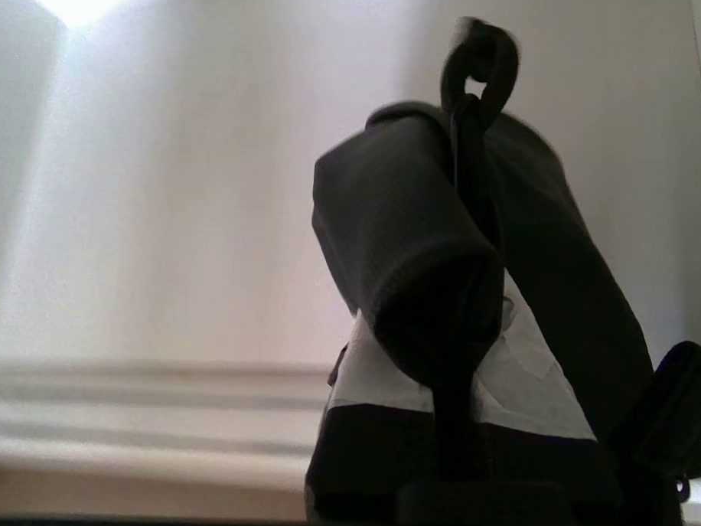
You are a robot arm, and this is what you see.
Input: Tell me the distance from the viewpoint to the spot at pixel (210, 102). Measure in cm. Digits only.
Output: 60.9
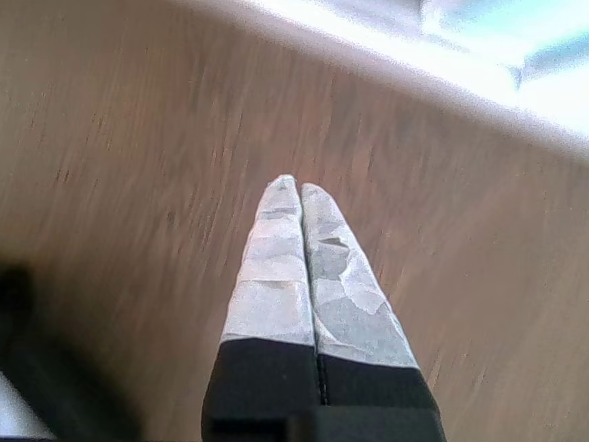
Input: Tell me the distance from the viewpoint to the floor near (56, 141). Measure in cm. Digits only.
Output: 56.3
